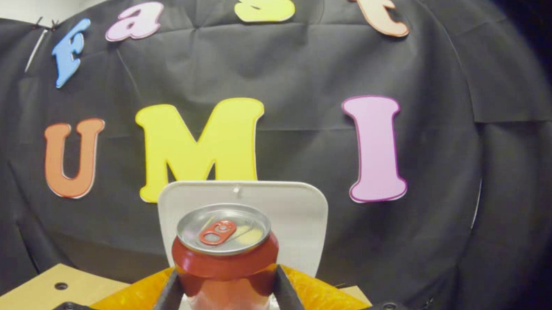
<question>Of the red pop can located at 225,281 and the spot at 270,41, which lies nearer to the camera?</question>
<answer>the red pop can located at 225,281</answer>
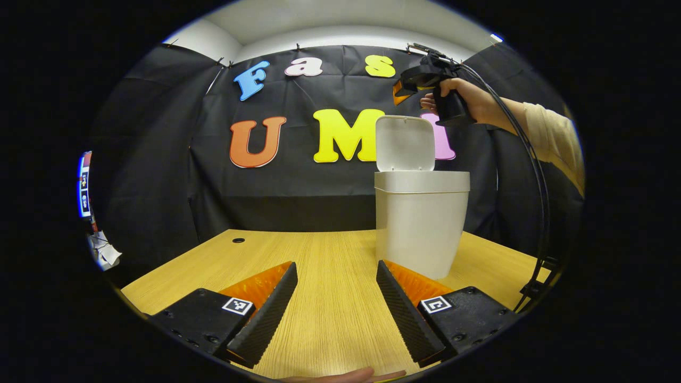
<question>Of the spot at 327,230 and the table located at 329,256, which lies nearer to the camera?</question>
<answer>the table located at 329,256</answer>
